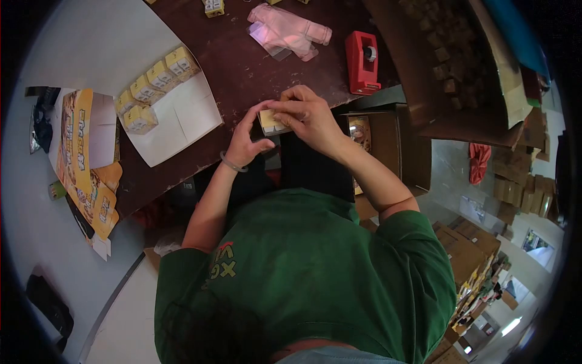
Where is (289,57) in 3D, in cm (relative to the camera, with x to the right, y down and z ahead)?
(0.7, -27.5, 36.3)

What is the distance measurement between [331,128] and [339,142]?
0.03 m

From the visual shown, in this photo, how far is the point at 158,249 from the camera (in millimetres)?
593

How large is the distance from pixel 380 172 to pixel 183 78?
1.501ft

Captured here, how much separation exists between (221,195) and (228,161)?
72 mm

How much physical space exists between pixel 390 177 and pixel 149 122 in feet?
1.73

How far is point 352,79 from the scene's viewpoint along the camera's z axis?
36.8cm

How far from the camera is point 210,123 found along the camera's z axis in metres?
0.36

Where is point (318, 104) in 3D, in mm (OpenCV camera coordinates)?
(48, -113, 267)

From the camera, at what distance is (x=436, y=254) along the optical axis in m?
0.18

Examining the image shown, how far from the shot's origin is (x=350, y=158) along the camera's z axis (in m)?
0.30

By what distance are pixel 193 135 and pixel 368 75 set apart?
41.1 cm

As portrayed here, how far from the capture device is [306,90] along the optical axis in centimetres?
27.4

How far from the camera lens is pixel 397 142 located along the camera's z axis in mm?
639

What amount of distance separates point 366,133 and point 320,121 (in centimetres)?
64.3

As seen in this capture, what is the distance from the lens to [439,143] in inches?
41.33

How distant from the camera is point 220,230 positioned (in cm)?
35.3

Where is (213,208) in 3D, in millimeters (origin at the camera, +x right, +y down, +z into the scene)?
(-146, 60, 349)
